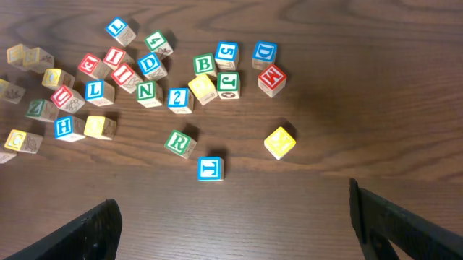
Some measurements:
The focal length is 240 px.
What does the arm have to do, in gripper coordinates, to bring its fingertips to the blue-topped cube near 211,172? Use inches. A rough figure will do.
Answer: 1 to the left, 4 down, 7 forward
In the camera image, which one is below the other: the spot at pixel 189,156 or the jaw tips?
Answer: the jaw tips
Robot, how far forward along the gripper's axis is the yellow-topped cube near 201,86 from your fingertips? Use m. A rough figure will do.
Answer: 0.26
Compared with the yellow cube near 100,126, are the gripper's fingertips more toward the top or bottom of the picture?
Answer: bottom
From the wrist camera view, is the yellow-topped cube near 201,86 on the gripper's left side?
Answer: yes
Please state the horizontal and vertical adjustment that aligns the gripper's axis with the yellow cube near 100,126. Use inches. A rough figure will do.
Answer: 8 to the left, 3 down
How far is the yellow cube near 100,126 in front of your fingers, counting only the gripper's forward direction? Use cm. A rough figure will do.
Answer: 25
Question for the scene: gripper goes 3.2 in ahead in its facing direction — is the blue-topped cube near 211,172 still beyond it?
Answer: yes
